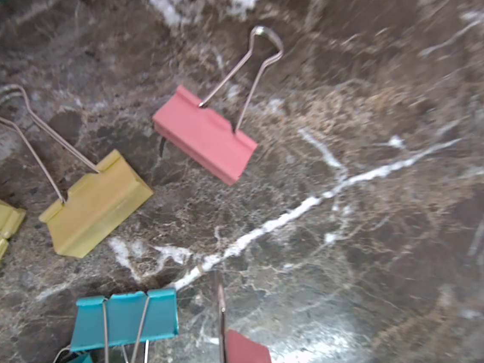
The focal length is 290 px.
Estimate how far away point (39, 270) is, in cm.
15.5
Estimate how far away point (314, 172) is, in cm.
17.8
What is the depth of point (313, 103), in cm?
17.3
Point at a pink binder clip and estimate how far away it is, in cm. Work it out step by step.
Position in the image: (192, 125)
Edges: (189, 155), (279, 37)
Span in the image = √((279 - 189)² + (155 - 37)²) = 148 px
Actual span ≈ 8.3 cm
Distance from the camera = focal length · actual span / span in the image = 290 · 8.3 / 148 = 16.3 cm
